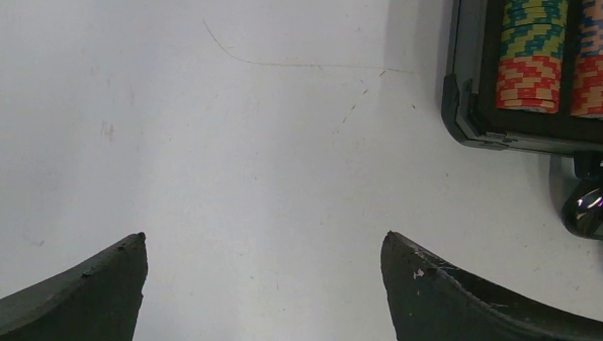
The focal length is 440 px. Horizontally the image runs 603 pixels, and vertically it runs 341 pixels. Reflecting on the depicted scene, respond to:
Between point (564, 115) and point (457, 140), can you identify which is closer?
point (564, 115)

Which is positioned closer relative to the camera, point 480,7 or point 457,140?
point 480,7

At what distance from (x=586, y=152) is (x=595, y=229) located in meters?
0.064

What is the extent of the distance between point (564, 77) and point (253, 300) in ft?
0.846

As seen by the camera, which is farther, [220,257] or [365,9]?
[365,9]

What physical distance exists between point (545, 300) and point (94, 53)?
38.7 cm

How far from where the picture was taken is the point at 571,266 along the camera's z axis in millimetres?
350

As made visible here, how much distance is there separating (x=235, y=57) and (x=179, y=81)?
0.146ft

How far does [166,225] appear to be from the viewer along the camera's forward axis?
0.307 m

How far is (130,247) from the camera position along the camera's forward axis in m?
0.125

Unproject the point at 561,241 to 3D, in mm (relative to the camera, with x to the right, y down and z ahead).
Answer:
(200, 55, 350)

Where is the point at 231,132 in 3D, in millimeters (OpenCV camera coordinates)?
(-52, -28, 318)

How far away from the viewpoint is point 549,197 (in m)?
0.351

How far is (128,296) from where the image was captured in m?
0.123

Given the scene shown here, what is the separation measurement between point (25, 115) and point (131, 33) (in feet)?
0.314

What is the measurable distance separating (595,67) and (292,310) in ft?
0.842

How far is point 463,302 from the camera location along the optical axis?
88 mm

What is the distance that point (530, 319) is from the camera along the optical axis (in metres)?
0.076

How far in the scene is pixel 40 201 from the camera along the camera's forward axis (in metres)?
0.295

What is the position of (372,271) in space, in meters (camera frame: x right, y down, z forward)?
(0.052, 0.076, 0.327)

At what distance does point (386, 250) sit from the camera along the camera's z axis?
0.470 ft
